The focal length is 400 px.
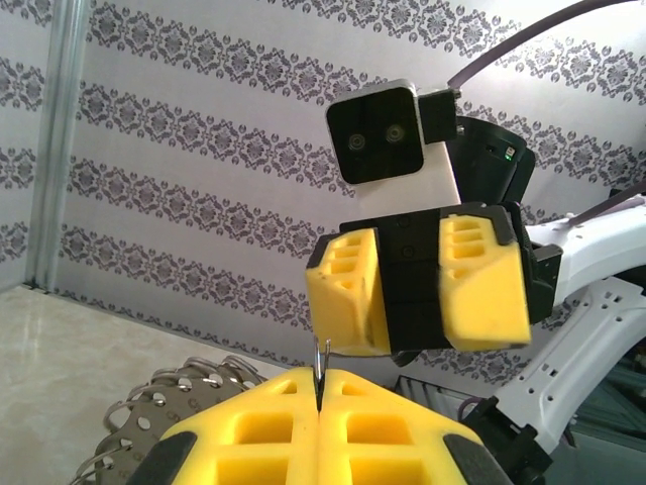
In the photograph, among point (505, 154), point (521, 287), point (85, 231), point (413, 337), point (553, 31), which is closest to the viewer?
point (521, 287)

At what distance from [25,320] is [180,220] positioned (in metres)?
0.287

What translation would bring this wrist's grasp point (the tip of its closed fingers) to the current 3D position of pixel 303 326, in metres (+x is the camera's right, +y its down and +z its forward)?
(-0.026, 0.120, 0.666)

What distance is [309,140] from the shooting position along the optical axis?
689mm

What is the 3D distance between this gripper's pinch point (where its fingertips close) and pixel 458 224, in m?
0.104

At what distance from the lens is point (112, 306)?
78.7 cm

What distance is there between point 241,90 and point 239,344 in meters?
0.470

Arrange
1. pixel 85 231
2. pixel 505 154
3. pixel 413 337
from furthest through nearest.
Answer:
pixel 85 231
pixel 505 154
pixel 413 337

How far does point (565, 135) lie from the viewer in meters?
0.655

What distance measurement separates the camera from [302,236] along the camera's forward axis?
72.5cm

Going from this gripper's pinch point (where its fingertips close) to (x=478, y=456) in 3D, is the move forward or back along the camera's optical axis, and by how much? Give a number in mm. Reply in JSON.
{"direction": "back", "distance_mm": 35}

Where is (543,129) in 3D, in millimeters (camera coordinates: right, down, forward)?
(379, -193, 656)

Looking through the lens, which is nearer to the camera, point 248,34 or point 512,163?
point 512,163

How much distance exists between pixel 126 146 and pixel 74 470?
1.739ft

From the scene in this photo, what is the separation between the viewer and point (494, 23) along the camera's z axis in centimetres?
62.7

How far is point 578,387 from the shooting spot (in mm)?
397

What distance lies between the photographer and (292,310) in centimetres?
75.6

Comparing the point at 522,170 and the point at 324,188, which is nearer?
the point at 522,170

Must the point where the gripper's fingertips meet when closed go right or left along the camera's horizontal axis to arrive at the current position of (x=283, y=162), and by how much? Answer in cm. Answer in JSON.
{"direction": "left", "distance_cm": 5.9}

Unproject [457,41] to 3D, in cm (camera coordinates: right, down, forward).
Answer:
(22.9, -32.9, 63.7)

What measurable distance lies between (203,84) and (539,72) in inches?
22.04

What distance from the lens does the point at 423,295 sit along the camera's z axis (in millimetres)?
196

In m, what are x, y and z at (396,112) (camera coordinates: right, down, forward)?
(0.037, -0.061, 0.182)

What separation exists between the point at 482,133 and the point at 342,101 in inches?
4.53

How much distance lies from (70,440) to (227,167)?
465 mm

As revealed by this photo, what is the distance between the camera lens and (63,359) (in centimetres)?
54.6
